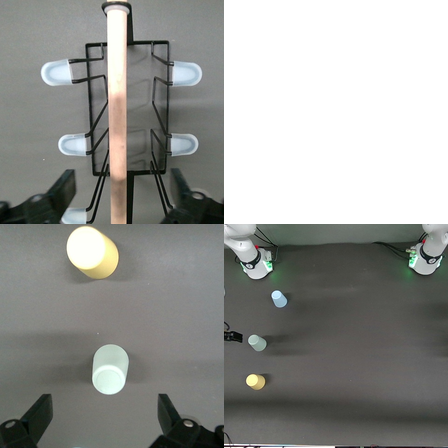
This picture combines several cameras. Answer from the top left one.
[request] How far does the pale-blue pegs located at column 55, row 73 sit to either side of the jaws (mm)? Number only. Positive means right.
[reply] -53
[request] What is the fingertip distance to the rod located at column 118, row 103 (mm)? Number only.
[reply] 78
